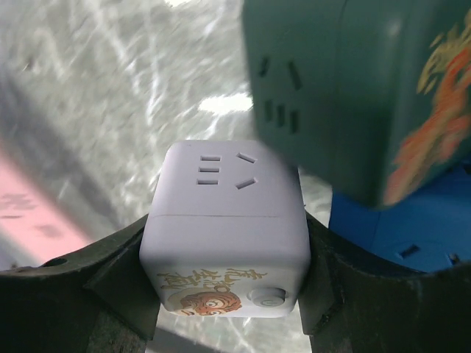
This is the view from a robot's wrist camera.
### Drawing a vertical line through the blue cube socket, how many of the white cube outlet and the blue cube socket lie strictly to its left in the picture: none or one?
one

### Suppose the blue cube socket and a cup placed at the exact middle of the image trade positions. Which way does the blue cube socket travel, left or right?
left

